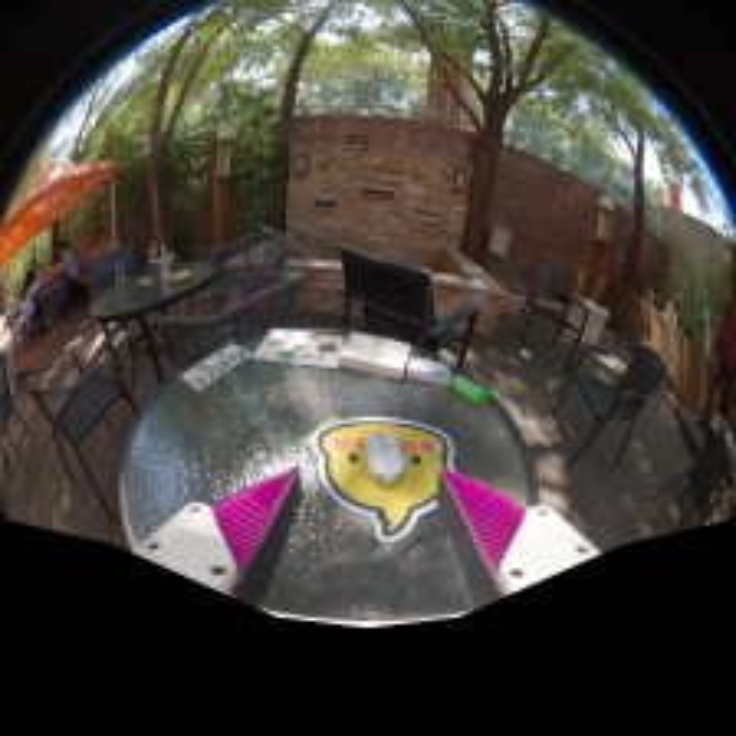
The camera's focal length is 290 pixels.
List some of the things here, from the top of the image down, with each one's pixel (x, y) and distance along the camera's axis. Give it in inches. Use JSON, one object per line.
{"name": "lamp post", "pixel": [221, 208], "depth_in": 109.6}
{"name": "black metal chair", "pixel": [225, 284], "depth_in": 79.7}
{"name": "round glass table", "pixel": [142, 294], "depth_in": 39.0}
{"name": "black metal chair", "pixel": [395, 300], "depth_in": 45.5}
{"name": "black metal chair", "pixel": [271, 300], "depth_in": 36.0}
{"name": "black metal chair", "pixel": [550, 303], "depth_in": 129.1}
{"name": "white book", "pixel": [356, 353], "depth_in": 26.3}
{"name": "white book", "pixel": [389, 359], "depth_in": 26.2}
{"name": "white book", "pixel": [428, 369], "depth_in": 26.1}
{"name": "round glass table", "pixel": [257, 422], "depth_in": 19.4}
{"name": "white computer mouse", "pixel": [386, 461], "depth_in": 16.8}
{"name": "yellow mouse pad", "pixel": [392, 510], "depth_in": 15.0}

